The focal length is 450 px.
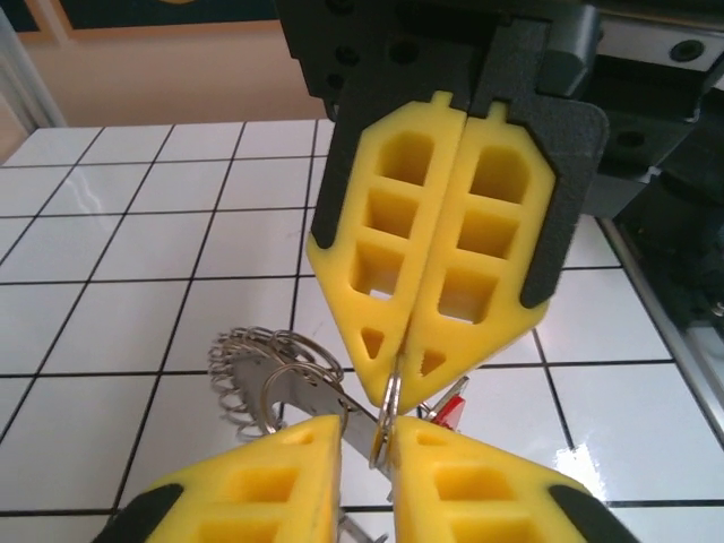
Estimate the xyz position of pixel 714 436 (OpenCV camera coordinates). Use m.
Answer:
(0.240, 0.110, 0.300)

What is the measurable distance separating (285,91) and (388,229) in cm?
60.5

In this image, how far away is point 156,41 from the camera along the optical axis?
1.952 feet

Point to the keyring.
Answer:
[387,411]

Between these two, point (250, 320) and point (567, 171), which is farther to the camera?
point (250, 320)

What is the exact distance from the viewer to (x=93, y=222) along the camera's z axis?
47.9cm

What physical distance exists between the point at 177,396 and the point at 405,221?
29.8 centimetres

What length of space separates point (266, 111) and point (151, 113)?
0.174 meters

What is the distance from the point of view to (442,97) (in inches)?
3.59

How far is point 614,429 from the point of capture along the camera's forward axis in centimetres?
30.6

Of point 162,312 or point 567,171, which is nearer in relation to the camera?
point 567,171

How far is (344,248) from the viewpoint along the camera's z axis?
0.311 feet

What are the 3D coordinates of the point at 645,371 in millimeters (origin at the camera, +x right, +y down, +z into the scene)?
(215, 74, 334)

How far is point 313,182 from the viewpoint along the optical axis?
514mm

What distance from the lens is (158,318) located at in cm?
38.7

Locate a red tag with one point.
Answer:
(451, 405)

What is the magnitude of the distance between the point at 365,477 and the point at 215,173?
392 mm

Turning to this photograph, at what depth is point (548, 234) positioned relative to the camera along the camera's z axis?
0.286 feet
